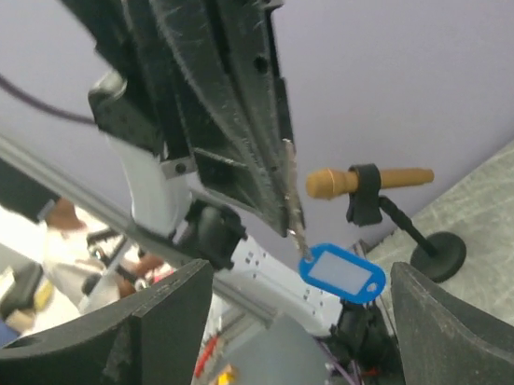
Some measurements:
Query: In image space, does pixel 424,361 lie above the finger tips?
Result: No.
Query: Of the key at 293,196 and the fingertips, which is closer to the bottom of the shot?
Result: The fingertips.
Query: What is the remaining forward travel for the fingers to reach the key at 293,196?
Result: Approx. 3.9 cm.
